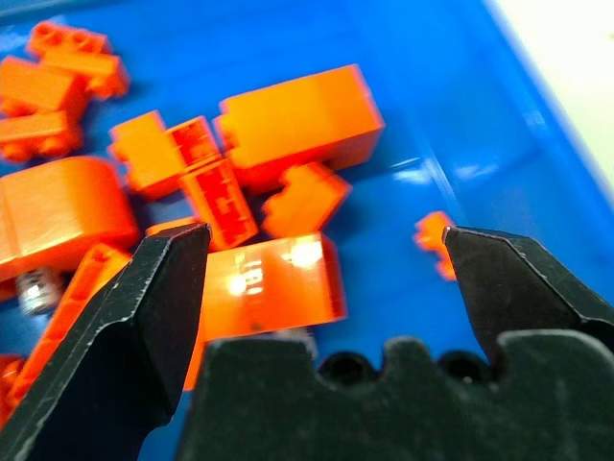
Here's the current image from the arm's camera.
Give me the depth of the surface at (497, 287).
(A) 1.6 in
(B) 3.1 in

B

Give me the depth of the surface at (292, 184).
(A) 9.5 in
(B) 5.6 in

B

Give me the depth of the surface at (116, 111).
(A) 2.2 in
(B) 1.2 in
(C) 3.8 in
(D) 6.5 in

D

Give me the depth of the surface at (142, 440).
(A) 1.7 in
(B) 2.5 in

B

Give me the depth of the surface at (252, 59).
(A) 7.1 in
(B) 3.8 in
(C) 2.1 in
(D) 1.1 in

A

